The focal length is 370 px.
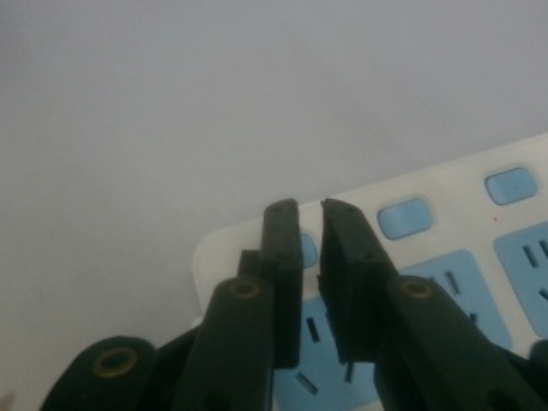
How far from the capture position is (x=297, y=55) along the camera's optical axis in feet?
0.608

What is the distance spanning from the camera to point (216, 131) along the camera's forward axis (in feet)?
0.565

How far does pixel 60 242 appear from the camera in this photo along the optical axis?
15.6 cm

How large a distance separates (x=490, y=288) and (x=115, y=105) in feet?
0.567

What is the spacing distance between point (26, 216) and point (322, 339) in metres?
0.134

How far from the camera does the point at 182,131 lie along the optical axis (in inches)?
6.77

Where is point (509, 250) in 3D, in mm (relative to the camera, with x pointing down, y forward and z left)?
(16, 126, -81)

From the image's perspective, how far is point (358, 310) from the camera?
74 millimetres

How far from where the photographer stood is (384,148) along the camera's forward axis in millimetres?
171

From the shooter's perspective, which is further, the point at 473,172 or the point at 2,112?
the point at 2,112

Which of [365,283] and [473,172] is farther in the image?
[473,172]

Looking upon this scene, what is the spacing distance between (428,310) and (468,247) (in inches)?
2.93

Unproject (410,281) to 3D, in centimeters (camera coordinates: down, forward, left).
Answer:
(1.5, 7.2, -2.6)

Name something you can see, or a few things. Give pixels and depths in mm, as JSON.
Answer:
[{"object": "blue switches", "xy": [405, 216], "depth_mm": 130}, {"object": "white power strip", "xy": [463, 238], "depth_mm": 127}]

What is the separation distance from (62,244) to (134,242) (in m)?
0.030

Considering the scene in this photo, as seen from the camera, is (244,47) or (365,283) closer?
(365,283)

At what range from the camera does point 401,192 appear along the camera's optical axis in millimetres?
133

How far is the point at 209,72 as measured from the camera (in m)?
0.182
